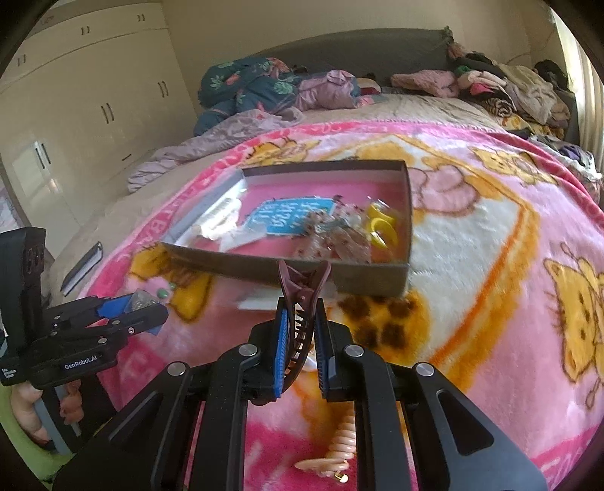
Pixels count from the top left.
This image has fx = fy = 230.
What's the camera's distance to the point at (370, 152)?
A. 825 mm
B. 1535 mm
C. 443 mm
C
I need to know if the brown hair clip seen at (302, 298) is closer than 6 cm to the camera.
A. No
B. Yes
A
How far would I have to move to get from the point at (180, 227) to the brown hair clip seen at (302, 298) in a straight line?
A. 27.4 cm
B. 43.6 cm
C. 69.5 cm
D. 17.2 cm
A
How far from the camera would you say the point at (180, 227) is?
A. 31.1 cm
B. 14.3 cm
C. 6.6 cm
A
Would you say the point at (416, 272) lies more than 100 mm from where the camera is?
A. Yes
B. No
A
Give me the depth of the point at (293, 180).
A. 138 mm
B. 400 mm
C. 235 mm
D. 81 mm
B
